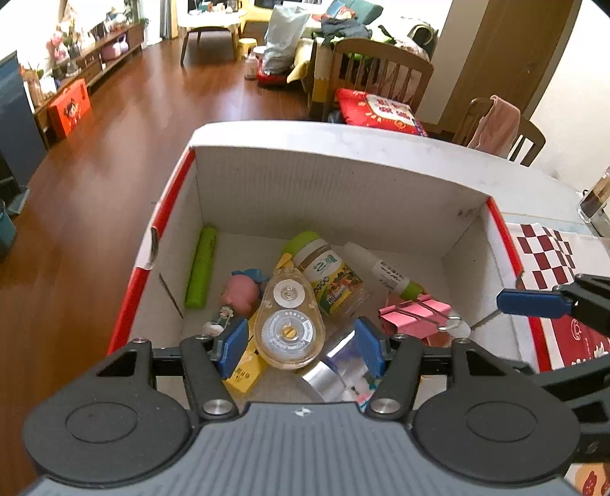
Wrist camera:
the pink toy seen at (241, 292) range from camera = 0.223 metres
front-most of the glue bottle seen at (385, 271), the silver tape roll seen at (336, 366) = the silver tape roll
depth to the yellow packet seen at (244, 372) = 0.188 metres
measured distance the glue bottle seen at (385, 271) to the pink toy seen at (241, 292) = 0.124 metres
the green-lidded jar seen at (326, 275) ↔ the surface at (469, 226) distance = 0.167 metres
